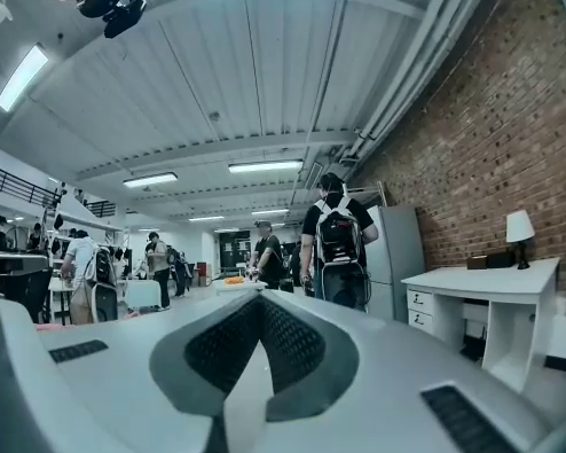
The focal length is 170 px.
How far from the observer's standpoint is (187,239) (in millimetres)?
4536

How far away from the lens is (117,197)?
3.401 meters

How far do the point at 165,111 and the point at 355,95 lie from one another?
247.8cm

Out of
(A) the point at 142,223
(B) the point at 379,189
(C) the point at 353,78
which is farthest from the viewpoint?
(A) the point at 142,223

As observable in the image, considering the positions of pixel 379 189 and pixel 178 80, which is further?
pixel 379 189

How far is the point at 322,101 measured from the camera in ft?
6.256

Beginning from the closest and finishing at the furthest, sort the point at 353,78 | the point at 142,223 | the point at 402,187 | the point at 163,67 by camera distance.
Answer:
the point at 163,67 < the point at 353,78 < the point at 402,187 < the point at 142,223

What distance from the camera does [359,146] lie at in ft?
7.858

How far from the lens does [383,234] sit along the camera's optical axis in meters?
1.802

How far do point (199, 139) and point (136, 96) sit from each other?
43.82 inches

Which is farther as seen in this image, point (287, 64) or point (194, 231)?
point (194, 231)

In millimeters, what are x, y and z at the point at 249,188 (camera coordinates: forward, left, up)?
(4304, 860, 969)

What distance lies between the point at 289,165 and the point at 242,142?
0.843 metres

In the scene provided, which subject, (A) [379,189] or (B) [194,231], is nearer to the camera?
(A) [379,189]

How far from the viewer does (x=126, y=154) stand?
2.157 meters

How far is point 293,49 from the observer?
117.8cm

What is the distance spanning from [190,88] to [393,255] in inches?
114.00

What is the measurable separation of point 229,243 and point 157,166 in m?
3.007

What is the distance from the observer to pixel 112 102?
1.175 metres

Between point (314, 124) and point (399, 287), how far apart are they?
2.396 metres

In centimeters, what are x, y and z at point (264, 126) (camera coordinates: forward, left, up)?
(226.9, 25.3, 145.3)

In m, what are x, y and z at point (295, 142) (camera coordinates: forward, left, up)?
(2.452, -0.203, 1.262)

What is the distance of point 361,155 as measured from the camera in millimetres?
2571
